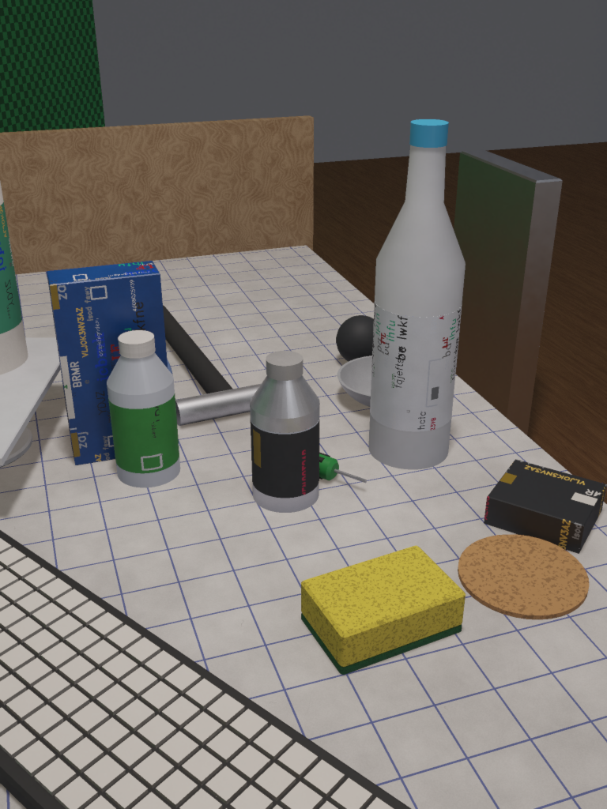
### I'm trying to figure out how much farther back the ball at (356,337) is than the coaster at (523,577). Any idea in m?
0.312

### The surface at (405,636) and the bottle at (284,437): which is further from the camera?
bottle at (284,437)

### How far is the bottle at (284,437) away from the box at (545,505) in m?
0.216

